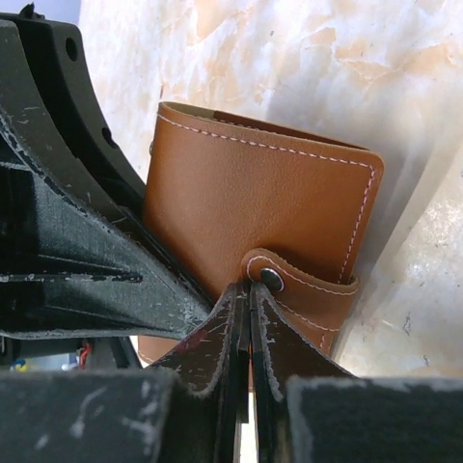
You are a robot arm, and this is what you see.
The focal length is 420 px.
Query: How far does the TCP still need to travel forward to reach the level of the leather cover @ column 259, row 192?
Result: Approximately 1.2 cm.
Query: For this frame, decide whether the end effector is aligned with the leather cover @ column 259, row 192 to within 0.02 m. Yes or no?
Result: no
